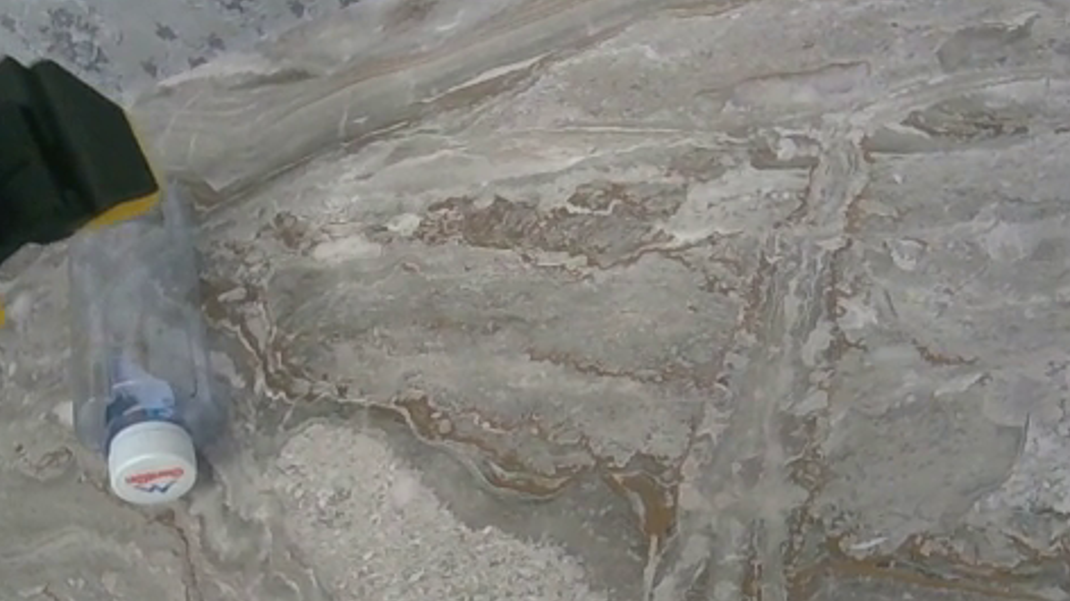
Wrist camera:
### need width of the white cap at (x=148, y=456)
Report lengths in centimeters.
3.1 cm

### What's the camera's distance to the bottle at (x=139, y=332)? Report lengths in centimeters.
39.6 cm

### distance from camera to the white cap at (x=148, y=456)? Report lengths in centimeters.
33.4 cm

